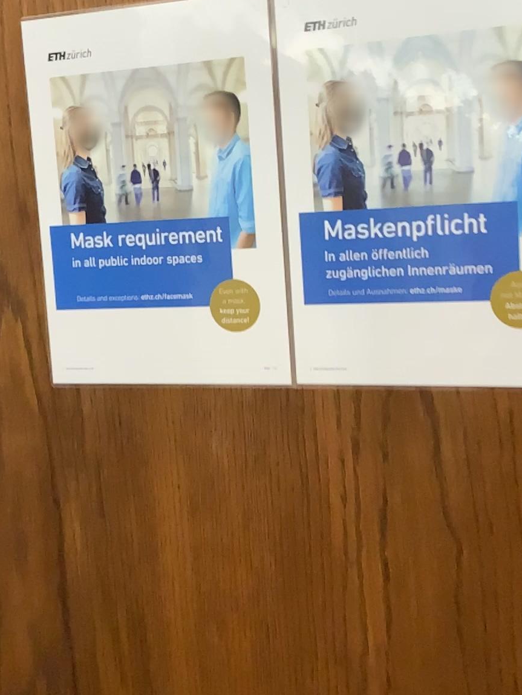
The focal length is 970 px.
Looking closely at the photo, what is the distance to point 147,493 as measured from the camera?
2.64ft

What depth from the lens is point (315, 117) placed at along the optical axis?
701 mm

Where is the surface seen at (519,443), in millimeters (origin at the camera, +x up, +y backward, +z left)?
(-68, -696, -184)

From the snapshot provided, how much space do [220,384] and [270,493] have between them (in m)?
0.09

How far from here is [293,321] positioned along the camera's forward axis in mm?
736

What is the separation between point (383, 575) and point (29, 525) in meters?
0.31

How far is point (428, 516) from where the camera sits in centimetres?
73

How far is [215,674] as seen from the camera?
818mm

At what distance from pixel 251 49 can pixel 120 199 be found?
16 centimetres

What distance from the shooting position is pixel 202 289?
2.48 feet

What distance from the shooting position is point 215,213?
74 centimetres

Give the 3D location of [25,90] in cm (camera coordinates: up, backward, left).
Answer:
(21, -77, 19)

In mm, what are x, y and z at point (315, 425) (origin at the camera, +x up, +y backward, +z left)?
(-59, -742, -41)

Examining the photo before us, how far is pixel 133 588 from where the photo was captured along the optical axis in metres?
0.83

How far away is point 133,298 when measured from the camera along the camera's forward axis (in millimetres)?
777
